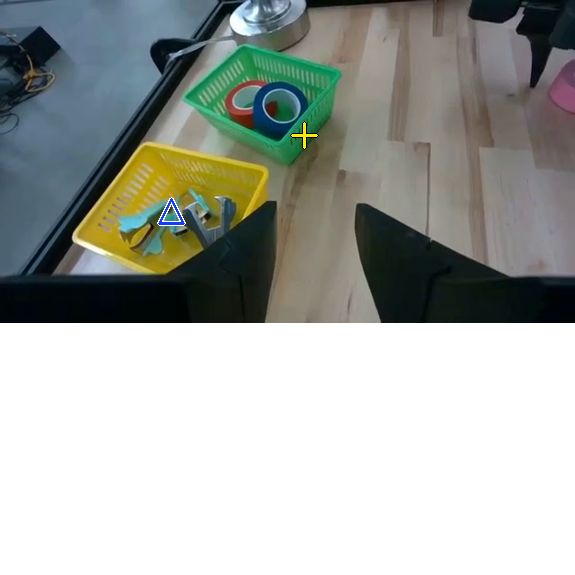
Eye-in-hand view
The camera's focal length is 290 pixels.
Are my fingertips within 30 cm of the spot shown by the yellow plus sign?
Yes.
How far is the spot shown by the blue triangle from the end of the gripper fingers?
25.1 cm, roughly.
